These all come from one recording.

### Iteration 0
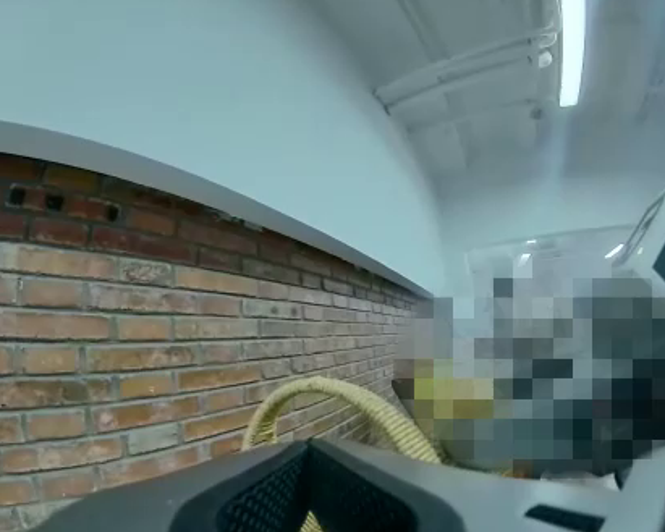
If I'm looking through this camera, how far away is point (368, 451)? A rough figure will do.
Maybe 0.08 m.
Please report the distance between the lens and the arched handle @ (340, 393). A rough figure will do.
Close to 0.12 m.
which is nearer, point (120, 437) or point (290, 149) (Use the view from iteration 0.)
Point (120, 437) is nearer the lens.

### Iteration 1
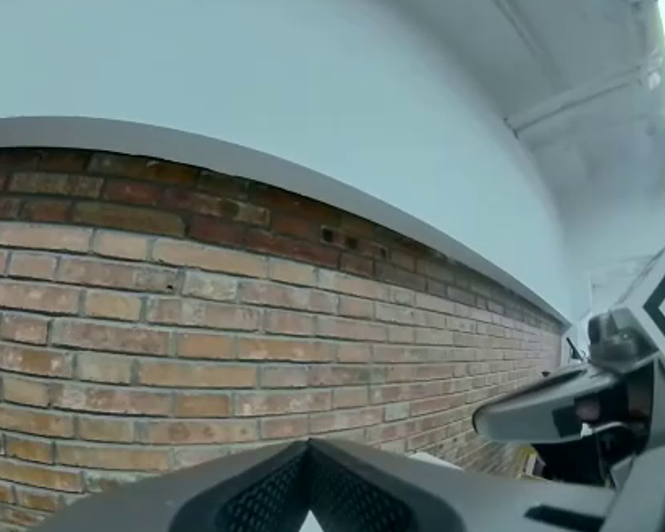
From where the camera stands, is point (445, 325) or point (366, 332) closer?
Going with point (366, 332).
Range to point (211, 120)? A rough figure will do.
Looks like 0.38 m.
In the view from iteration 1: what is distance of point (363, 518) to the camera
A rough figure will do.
I'd estimate 0.05 m.
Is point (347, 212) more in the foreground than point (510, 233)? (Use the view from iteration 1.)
yes
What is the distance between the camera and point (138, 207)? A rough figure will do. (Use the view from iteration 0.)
Point (138, 207) sits about 0.44 m away.
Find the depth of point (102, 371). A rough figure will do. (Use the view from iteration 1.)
It's 0.30 m away.
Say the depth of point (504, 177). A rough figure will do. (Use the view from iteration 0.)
2.85 m.
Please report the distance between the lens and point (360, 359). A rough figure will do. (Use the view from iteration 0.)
I'd say 1.07 m.
